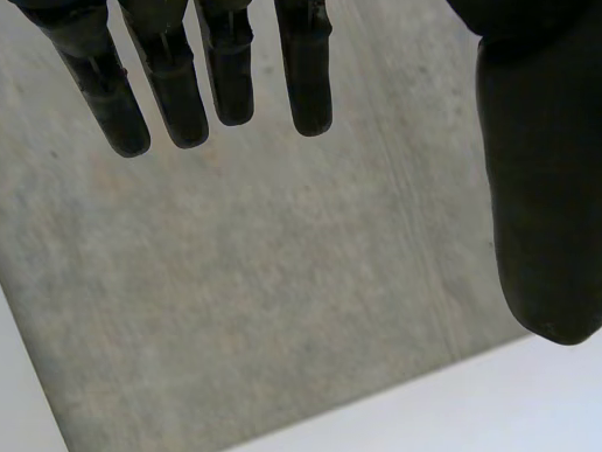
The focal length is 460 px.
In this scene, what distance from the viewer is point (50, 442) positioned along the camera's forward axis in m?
0.588

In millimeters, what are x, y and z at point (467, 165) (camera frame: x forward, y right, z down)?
(664, 242, -88)

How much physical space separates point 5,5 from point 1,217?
0.276m

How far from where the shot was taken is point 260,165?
641mm

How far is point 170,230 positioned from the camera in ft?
2.079

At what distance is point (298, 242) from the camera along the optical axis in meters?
0.648

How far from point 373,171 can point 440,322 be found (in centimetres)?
24.4

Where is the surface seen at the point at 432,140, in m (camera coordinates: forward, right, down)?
(0.659, 0.189, -0.122)

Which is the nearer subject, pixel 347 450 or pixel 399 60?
pixel 347 450

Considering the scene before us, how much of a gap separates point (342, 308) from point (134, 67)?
1.426 ft

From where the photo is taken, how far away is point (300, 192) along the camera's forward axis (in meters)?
0.646

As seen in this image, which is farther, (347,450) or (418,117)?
(418,117)

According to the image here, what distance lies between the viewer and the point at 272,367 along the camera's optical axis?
650 mm

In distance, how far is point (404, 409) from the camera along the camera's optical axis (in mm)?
593

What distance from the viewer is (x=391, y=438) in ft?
1.770

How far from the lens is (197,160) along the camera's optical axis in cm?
63.4

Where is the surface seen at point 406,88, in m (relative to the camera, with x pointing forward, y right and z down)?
(0.654, 0.150, -0.195)

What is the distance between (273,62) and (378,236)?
0.927 ft

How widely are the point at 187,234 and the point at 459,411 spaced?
0.422m

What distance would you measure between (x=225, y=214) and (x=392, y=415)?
0.350 meters
